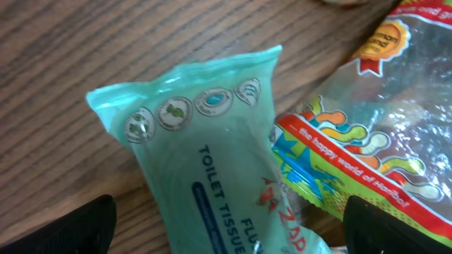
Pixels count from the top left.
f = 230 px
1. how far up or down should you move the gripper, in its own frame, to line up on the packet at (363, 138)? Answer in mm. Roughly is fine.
up 25
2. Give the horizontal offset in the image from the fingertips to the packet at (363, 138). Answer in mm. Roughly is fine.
right 60
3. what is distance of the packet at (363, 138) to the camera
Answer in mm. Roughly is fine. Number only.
98
